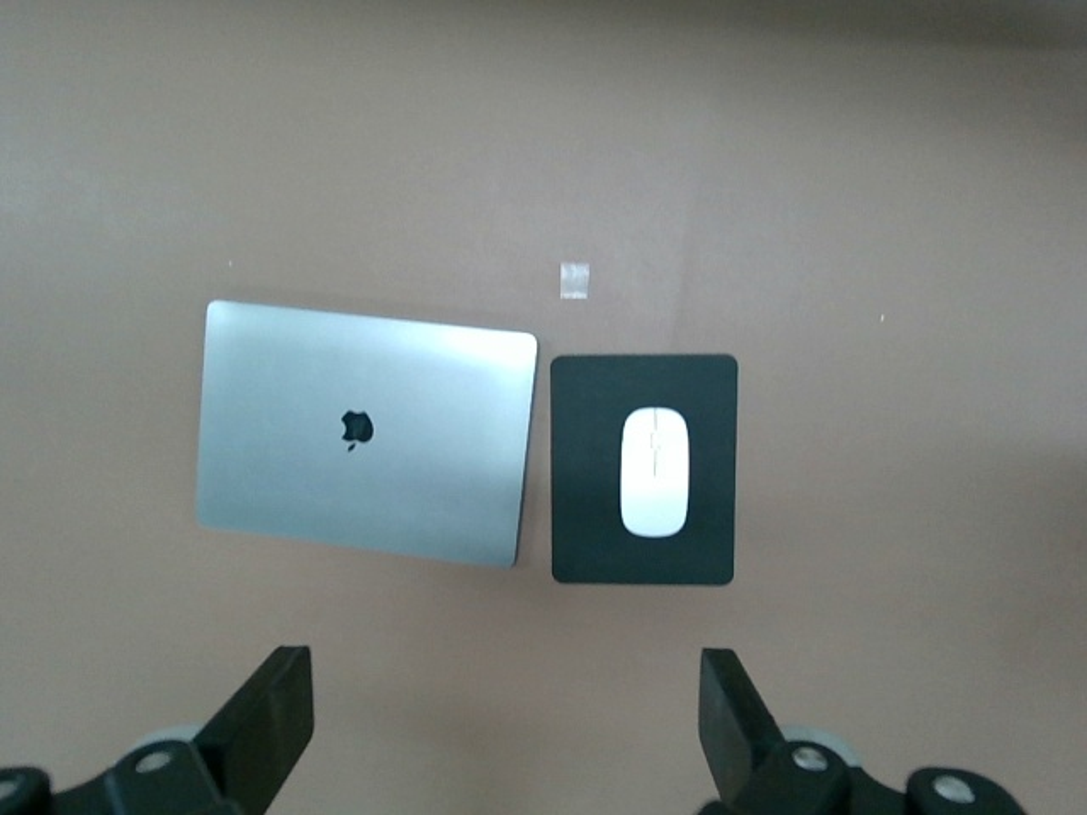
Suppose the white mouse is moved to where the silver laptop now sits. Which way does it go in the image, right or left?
Left
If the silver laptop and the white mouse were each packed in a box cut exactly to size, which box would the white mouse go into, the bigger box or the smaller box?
The smaller box
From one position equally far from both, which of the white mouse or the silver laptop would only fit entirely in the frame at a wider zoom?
The silver laptop
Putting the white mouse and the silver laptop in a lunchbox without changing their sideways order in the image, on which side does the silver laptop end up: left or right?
Left
